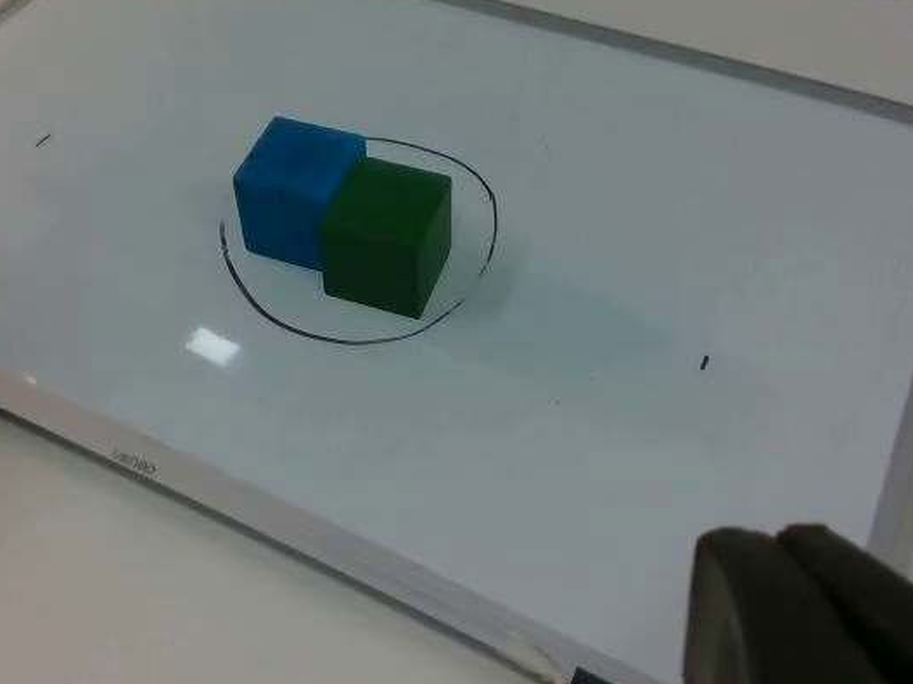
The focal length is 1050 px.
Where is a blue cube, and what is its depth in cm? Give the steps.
Pixel: (289, 178)
Edge pixels: (264, 254), (315, 124)
Span in pixels = √((315 - 264)² + (254 - 124)²) = 140 px
Actual span ≈ 6.9 cm
Distance from the camera = focal length × actual span / span in pixels = 1050 × 6.9 / 140 = 51.8 cm
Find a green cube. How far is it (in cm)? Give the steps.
Pixel: (389, 216)
Edge pixels: (367, 305), (404, 166)
Span in pixels = √((404 - 367)² + (305 - 166)²) = 144 px
Actual span ≈ 6.7 cm
Distance from the camera = focal length × actual span / span in pixels = 1050 × 6.7 / 144 = 48.9 cm
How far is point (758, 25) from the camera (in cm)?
65.0
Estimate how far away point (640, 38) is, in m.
0.64
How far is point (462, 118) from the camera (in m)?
0.60
